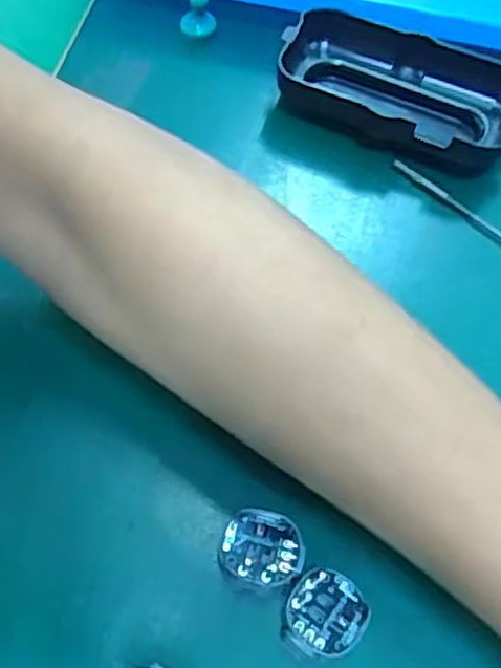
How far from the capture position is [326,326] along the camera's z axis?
0.627 feet

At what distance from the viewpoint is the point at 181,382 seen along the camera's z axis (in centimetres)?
21.4

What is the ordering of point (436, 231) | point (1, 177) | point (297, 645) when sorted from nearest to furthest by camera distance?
point (1, 177) < point (297, 645) < point (436, 231)

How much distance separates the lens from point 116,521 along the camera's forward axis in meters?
0.25

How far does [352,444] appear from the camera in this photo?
0.635 ft

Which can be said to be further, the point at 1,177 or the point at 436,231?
the point at 436,231

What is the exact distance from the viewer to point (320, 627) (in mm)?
235

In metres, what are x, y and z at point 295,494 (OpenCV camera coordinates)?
(0.014, 0.058, 0.256)

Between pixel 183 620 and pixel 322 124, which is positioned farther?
pixel 322 124

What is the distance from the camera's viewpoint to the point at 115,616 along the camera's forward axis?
0.23m

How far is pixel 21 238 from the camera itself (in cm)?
20.5

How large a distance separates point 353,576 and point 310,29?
25.2 cm

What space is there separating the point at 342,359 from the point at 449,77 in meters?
0.21

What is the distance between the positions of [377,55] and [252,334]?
0.21 meters

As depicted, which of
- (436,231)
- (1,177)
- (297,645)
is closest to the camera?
(1,177)

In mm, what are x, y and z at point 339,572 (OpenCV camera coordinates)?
(28, 81, 242)

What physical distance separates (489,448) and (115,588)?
13.1 cm

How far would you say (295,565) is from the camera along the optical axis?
242 mm

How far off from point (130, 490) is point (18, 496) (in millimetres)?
42

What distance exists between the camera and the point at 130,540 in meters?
0.25

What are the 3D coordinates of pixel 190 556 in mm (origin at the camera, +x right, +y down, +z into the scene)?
(-22, 78, 244)

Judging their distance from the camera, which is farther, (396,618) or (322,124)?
(322,124)

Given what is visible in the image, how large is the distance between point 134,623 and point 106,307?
11.0 cm
